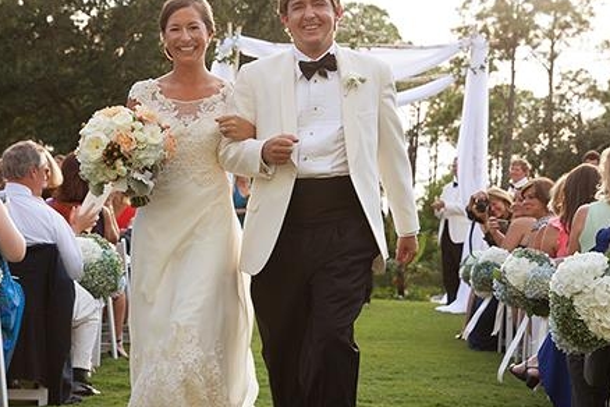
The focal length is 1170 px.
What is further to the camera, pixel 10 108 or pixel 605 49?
pixel 605 49

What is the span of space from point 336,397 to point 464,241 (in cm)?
1091

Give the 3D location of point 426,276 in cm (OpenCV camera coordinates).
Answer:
(254, 152, 2461)

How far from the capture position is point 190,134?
5.87 m

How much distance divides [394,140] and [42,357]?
368 cm

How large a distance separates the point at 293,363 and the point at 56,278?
3.08 metres

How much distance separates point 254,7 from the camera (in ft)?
102

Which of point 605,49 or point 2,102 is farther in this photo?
point 605,49

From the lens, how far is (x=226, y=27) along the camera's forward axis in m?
29.8

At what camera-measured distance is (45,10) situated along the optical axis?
29.9 meters

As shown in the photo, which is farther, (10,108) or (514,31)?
(514,31)

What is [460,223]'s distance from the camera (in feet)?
52.5

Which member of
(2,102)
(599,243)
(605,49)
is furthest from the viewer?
(605,49)

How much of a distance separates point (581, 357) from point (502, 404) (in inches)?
78.0

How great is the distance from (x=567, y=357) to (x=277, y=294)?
2.17 meters

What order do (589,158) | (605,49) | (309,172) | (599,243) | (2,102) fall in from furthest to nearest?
(605,49)
(2,102)
(589,158)
(599,243)
(309,172)

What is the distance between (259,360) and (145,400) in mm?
5453

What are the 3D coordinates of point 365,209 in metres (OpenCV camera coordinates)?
(0.27, 0.03, 5.32)

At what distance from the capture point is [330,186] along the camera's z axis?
5.38 metres

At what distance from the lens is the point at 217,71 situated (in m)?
14.0

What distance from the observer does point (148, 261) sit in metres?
5.80

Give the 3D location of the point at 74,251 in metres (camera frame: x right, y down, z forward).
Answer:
(-1.63, 0.34, 8.20)

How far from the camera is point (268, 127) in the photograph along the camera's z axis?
5.47 meters
